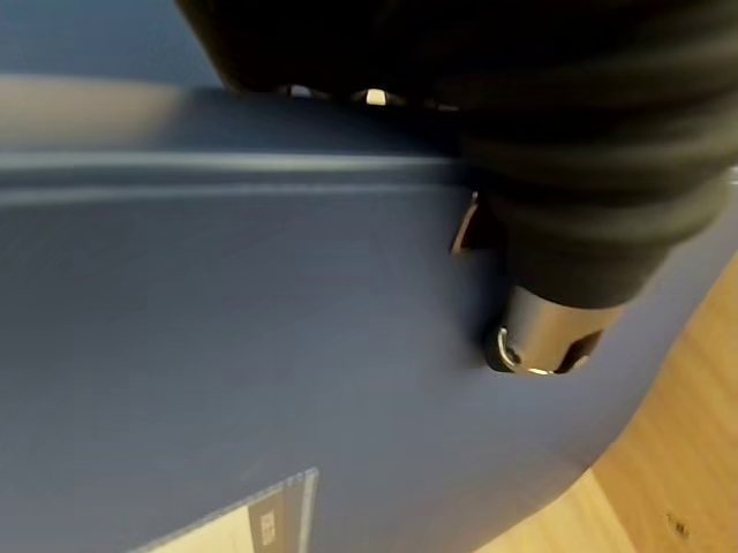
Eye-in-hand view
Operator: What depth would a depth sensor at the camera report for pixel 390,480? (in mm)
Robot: 127 mm
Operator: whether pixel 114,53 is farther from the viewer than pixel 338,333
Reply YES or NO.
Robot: YES
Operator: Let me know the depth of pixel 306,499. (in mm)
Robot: 112 mm
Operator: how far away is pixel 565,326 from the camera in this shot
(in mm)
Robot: 75 mm
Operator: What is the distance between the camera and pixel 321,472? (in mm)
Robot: 107 mm
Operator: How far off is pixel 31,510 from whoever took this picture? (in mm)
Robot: 72 mm
